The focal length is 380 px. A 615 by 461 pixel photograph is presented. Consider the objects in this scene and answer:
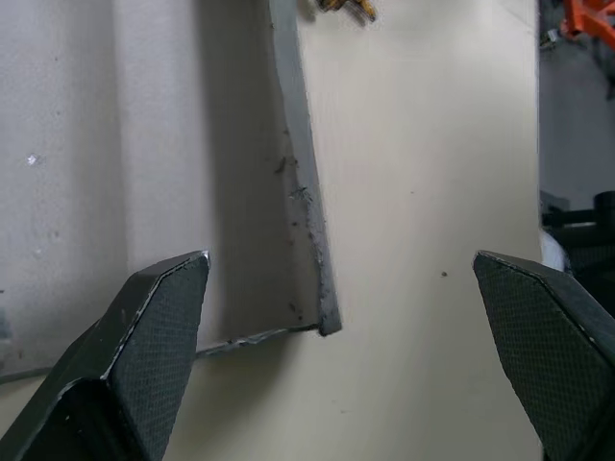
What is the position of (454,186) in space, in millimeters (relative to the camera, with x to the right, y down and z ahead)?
(67, -20, 174)

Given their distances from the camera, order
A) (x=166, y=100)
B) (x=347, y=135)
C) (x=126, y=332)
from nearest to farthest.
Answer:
(x=126, y=332)
(x=166, y=100)
(x=347, y=135)

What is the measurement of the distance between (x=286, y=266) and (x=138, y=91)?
0.239ft

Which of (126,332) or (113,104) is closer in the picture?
(126,332)

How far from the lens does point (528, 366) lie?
0.248 feet

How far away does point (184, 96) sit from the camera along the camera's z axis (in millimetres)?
127

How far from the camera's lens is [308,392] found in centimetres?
12.3

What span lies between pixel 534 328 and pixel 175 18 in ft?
0.46

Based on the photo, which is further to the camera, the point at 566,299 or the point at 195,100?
the point at 195,100

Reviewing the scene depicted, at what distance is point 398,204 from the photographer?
0.16 m

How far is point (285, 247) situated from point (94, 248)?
5.6cm

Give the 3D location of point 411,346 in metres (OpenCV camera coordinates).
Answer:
(0.039, 0.043, 0.141)

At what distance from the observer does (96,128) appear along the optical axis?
112 millimetres

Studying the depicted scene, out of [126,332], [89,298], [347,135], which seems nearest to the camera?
[126,332]

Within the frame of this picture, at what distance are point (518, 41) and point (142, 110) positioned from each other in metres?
0.22

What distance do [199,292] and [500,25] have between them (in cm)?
23.2

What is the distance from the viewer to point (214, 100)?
131mm

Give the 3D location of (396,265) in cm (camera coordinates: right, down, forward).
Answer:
(3.5, 1.4, 15.0)

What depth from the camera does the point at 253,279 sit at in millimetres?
120

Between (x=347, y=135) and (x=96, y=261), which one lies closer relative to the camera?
(x=96, y=261)

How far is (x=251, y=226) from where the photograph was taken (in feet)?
0.41

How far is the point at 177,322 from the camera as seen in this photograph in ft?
0.26
